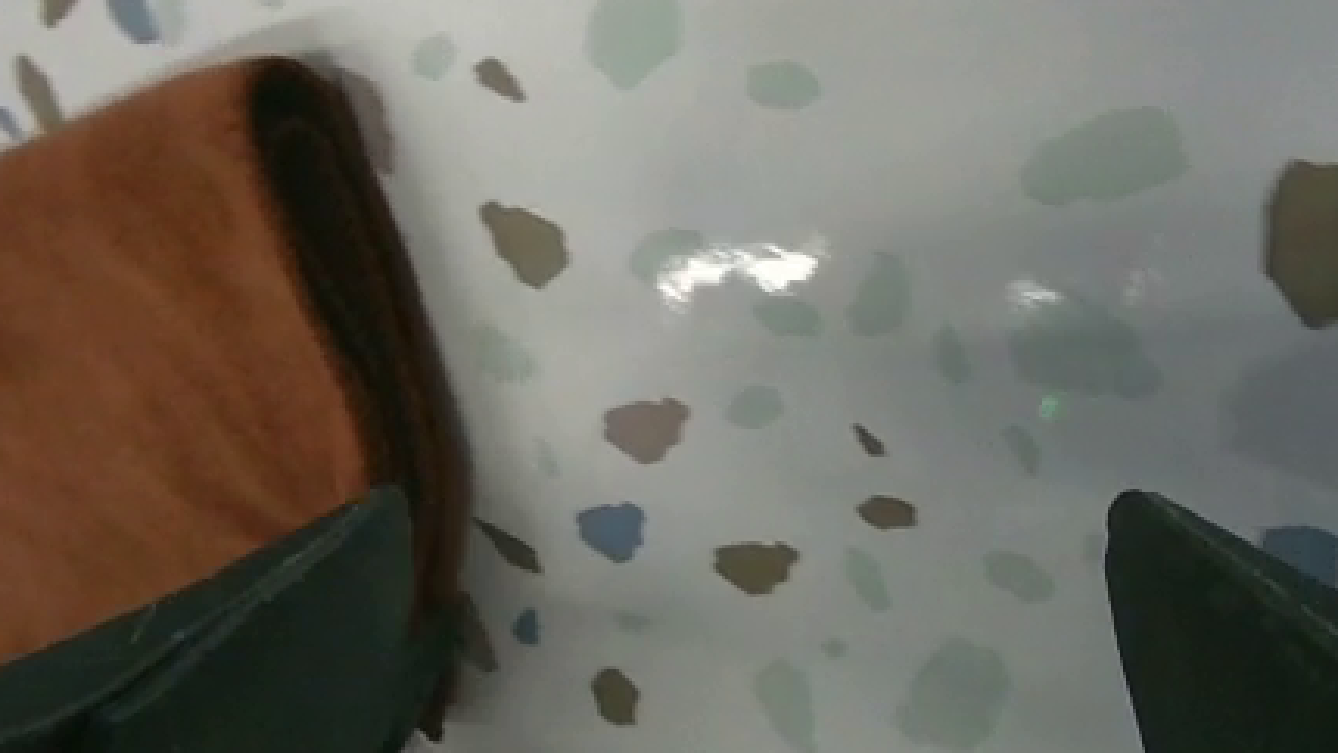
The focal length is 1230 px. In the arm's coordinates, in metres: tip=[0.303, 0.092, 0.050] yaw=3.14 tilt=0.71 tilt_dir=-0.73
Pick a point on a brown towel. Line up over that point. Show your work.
Brown towel: at (110, 356)
Spot straight below the gripper: (916, 391)
Error right in the image ≈ -0.193 m
Error up in the image ≈ -0.033 m, ignoring height (the point only appears above the landing spot because of the viewpoint)
Image right, in the arm's axes = (cos(yaw), sin(yaw)) = (cos(3.14), sin(3.14)) = (-1.000, 0.002)
Image up, in the arm's axes = (-sin(yaw), cos(yaw)) = (-0.002, -1.000)
Move = error right * image right + error up * image up = -0.193 * (-1.000, 0.002) + (-0.033) * (-0.002, -1.000) = (0.193, 0.033) m
Goal = tip + move = (0.303, 0.092) + (0.193, 0.033) = (0.496, 0.125) m
Distance to move = sqrt(0.193^2 + 0.033^2) = 0.196 m
Lined up to begin with (within 0.02 m)? 0.196 >= 0.02, so no
